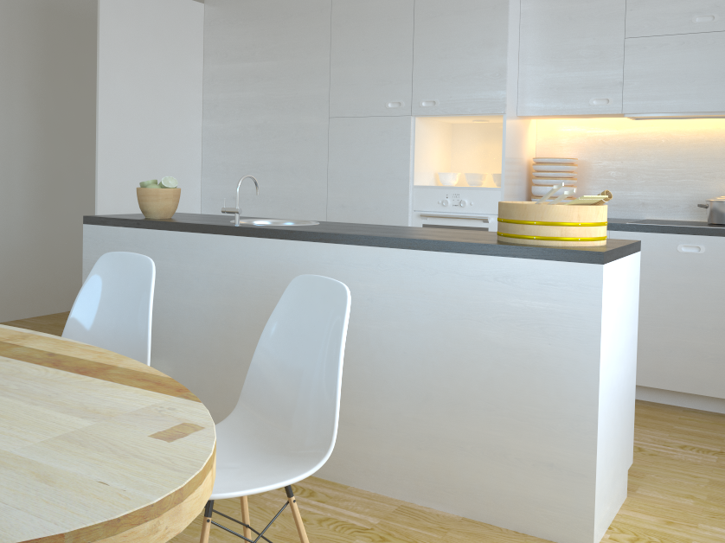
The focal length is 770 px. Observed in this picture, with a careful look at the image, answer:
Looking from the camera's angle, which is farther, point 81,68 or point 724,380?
point 81,68

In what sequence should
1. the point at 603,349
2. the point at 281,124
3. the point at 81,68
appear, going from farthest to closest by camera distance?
the point at 81,68 → the point at 281,124 → the point at 603,349

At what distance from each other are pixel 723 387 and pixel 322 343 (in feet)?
9.10

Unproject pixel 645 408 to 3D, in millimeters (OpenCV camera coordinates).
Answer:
(1464, 703, 4096)

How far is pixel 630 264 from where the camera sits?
2.77 m

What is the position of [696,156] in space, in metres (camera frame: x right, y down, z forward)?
(1.92, -0.66, 4.43)

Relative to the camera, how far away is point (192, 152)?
5.44 metres

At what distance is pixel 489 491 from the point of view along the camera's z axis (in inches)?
106

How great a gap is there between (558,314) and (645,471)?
3.65 ft

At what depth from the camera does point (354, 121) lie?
4.87 metres

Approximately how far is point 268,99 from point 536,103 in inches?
72.0

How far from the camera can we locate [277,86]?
5.14 m

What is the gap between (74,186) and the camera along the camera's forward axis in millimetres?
6208

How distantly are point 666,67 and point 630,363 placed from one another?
200 cm

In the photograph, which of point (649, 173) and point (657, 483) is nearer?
point (657, 483)

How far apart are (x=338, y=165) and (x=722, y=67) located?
90.0 inches

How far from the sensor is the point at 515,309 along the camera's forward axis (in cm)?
257

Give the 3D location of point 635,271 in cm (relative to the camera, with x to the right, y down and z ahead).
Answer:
(100, 0, 286)

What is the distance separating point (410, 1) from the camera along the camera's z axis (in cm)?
459

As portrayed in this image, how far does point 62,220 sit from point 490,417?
15.1 ft

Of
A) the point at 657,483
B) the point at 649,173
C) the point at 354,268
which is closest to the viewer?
the point at 354,268

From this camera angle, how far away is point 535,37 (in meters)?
4.43

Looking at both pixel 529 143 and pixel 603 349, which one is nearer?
pixel 603 349
